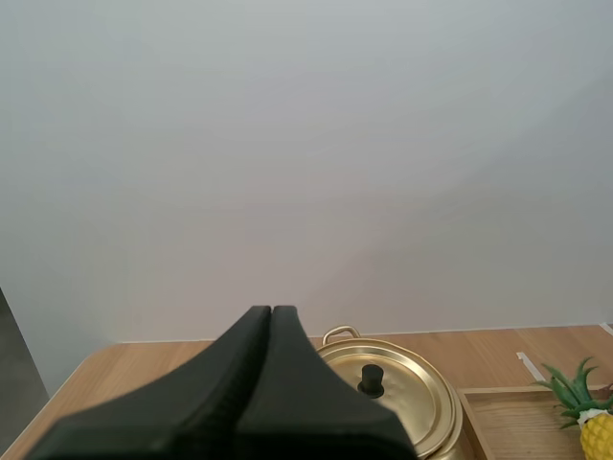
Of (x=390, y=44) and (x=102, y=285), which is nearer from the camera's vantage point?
(x=390, y=44)

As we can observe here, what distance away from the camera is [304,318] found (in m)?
0.591

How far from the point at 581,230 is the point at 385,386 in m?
0.385

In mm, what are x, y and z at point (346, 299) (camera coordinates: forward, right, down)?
(581, 54, 116)

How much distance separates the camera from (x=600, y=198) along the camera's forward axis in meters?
0.523

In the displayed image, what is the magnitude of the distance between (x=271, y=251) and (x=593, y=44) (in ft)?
1.594

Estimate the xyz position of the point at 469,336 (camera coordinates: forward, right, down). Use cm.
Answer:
(58.6, 25.0, 17.7)

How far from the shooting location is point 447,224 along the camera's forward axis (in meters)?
0.537

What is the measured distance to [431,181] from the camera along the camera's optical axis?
0.512 metres

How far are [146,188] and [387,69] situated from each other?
1.157ft

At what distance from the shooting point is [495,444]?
400 mm

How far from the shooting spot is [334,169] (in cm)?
50.3

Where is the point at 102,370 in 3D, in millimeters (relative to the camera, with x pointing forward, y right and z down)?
(546, -307, 215)

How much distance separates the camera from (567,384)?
406mm

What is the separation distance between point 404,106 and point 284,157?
0.167 meters

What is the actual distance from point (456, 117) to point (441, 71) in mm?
61

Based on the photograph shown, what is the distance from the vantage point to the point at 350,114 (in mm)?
476

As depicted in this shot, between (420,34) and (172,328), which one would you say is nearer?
(420,34)

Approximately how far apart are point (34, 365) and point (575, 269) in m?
0.943

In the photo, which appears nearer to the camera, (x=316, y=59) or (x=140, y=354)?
(x=316, y=59)

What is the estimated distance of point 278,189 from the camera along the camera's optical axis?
51.3 cm
